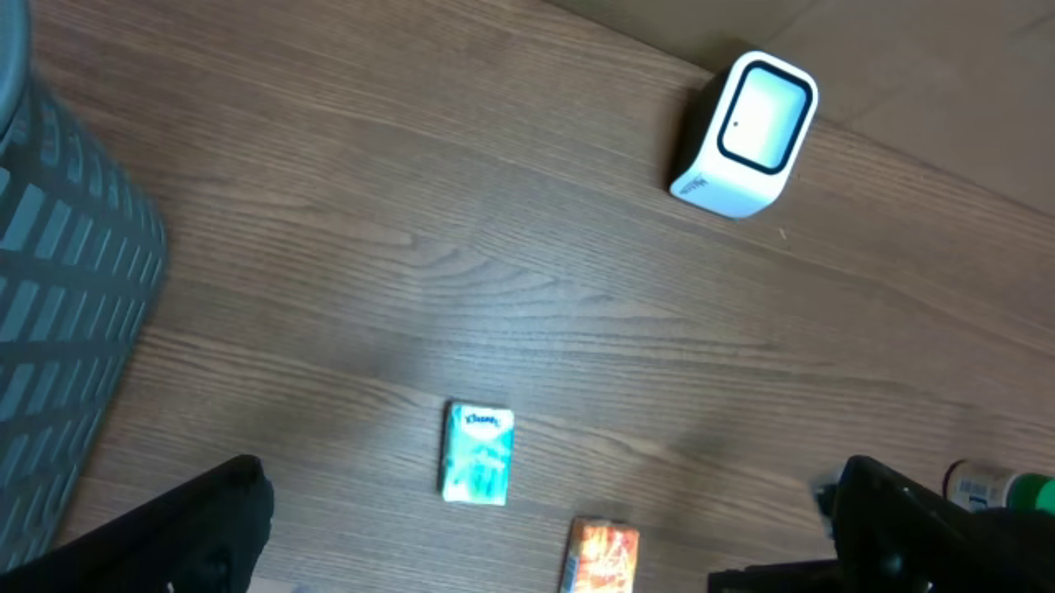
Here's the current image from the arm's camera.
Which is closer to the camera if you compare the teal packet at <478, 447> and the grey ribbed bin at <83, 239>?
The grey ribbed bin is nearer.
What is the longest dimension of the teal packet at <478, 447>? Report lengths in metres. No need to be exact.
close to 0.07 m
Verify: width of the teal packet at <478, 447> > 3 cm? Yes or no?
yes
